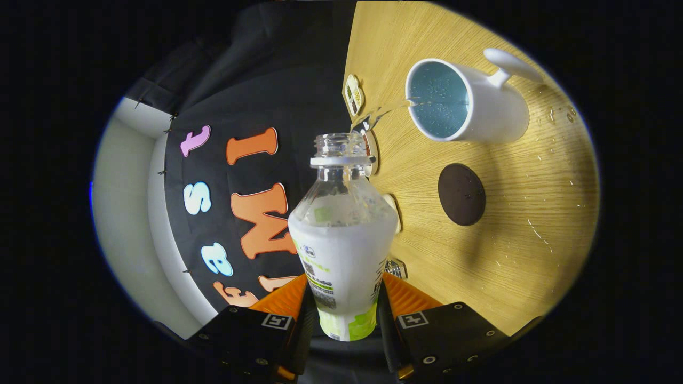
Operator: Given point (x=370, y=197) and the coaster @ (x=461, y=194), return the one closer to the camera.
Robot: point (x=370, y=197)
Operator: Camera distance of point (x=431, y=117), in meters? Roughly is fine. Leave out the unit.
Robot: 0.12
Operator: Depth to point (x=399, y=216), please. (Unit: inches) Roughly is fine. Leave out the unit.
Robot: 17
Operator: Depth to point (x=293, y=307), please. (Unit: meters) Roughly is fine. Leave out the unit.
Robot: 0.08
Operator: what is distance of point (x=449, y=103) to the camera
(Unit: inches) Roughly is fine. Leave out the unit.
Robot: 5
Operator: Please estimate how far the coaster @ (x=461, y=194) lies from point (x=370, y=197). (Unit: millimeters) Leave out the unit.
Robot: 176
